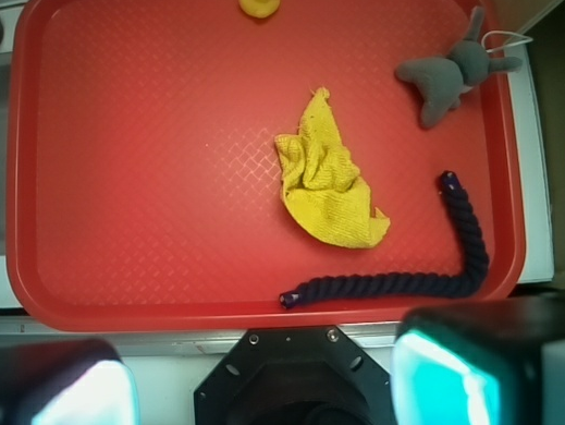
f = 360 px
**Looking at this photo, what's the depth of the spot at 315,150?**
Approximately 0.274 m.

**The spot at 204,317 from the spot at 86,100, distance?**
It's about 0.201 m.

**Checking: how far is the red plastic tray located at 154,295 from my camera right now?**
Its depth is about 0.272 m.

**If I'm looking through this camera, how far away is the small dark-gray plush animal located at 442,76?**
I'd estimate 0.285 m.

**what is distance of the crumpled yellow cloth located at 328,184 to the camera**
0.266 m, roughly.

